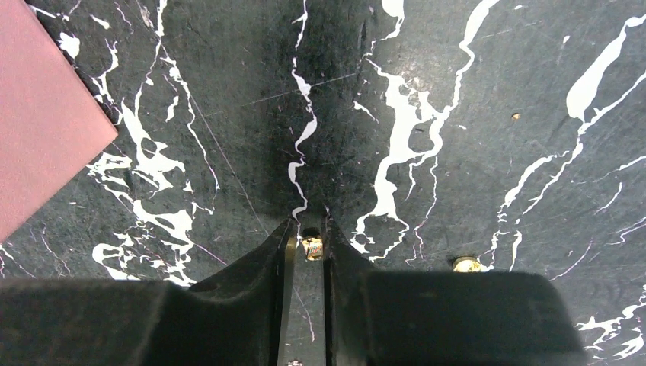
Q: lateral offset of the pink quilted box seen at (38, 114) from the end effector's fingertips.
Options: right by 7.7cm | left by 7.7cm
left by 7.7cm

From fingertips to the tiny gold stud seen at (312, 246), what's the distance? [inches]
0.6in

